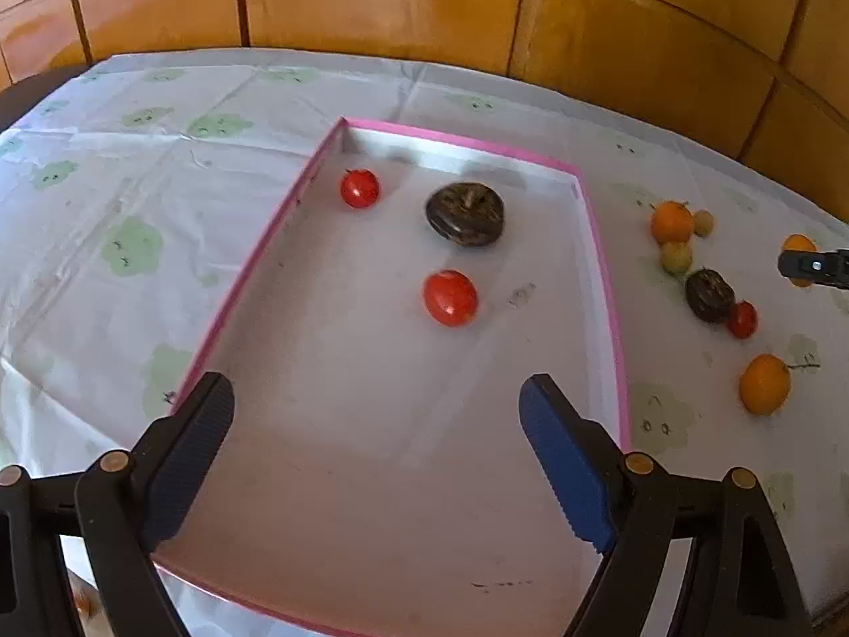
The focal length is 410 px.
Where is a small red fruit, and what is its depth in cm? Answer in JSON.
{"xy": [450, 298], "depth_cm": 19.7}
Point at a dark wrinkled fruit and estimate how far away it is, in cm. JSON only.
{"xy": [465, 214], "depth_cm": 23.7}
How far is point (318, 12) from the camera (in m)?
0.464
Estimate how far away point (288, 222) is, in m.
0.235
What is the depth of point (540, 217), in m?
0.275
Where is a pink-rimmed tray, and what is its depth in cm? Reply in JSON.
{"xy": [376, 497], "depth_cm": 15.1}
